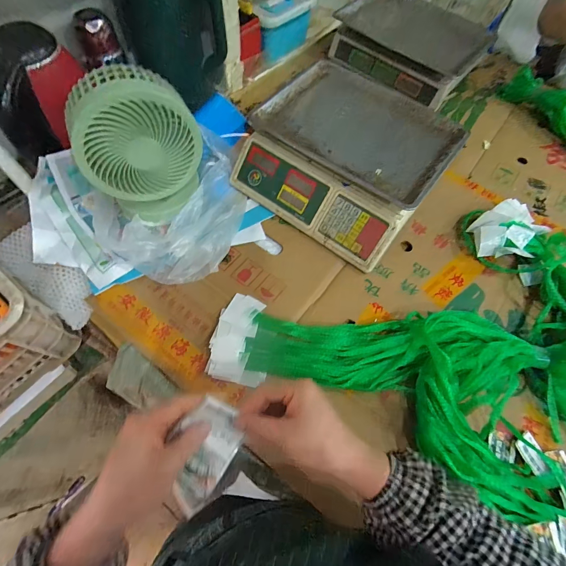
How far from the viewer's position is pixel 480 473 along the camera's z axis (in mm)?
407

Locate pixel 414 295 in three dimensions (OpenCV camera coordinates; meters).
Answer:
(0.229, 0.022, 0.549)

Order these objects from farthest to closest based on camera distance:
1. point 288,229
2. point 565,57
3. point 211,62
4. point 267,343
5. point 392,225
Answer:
point 565,57, point 211,62, point 288,229, point 392,225, point 267,343

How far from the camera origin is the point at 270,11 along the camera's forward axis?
747mm

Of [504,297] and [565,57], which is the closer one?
[504,297]

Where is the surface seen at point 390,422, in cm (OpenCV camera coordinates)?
(15.6, 20.2, 45.9)

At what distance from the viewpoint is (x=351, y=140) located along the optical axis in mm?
571

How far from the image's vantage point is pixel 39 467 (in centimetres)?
72.0

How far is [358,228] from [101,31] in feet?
1.79

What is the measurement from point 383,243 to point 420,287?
0.11m

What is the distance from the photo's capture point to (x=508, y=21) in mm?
1304

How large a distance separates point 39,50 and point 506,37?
1714mm

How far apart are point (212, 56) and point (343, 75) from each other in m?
0.27

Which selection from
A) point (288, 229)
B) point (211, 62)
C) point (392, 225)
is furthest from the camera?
point (211, 62)

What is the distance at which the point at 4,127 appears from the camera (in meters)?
0.47

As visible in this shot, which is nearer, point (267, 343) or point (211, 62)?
point (267, 343)

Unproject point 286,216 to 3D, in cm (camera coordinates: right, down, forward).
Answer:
(0.6, -12.6, 59.6)

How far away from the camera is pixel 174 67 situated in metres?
0.67

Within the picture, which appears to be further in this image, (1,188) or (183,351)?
(1,188)

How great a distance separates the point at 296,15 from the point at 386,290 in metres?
0.72

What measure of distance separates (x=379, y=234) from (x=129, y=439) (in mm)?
449

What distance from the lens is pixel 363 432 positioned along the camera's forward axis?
44.2cm

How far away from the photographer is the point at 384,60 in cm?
76.5
